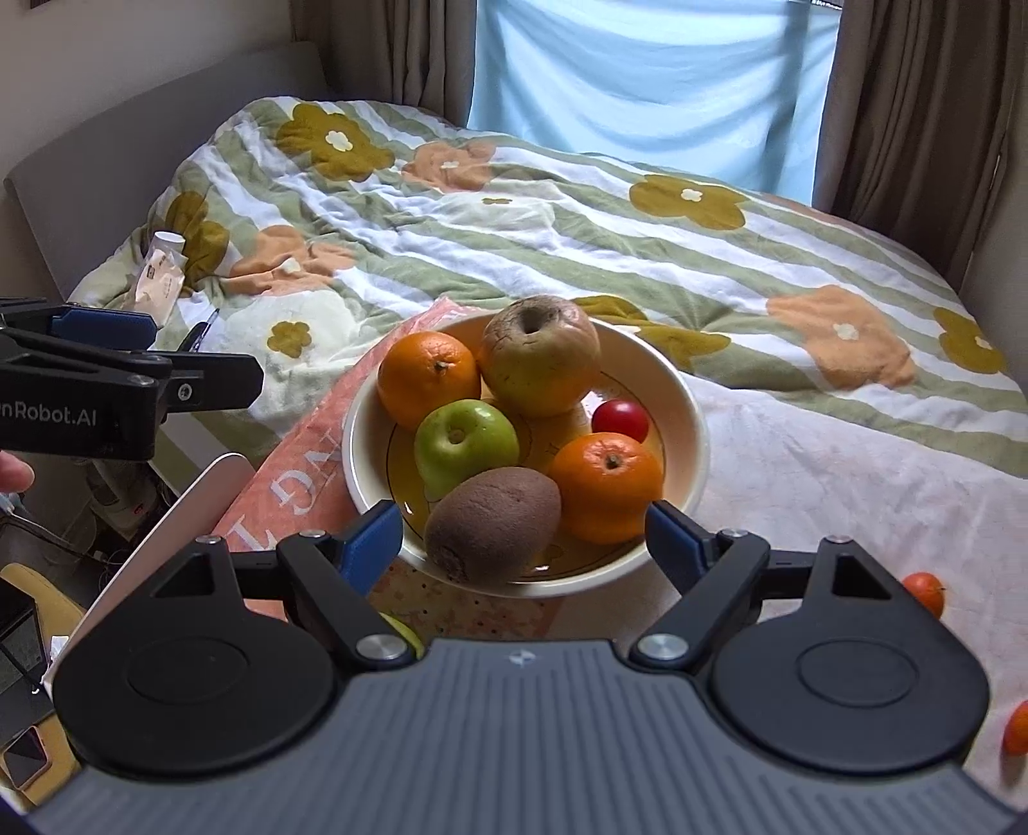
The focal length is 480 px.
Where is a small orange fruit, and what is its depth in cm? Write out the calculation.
Location: (430, 369)
Edge pixels: (380, 398), (471, 352)
Apparent span = √((471 - 380)² + (398 - 352)²) = 102 px
Actual span ≈ 5.8 cm
Depth = focal length × actual span / apparent span = 480 × 5.8 / 102 = 27.3 cm
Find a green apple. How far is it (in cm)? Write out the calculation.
Location: (466, 439)
Edge pixels: (415, 463), (509, 421)
Apparent span = √((509 - 415)² + (463 - 421)²) = 103 px
Actual span ≈ 5.1 cm
Depth = focal length × actual span / apparent span = 480 × 5.1 / 103 = 23.8 cm
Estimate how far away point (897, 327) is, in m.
0.68
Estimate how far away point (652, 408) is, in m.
0.29
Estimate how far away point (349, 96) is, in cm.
130.7
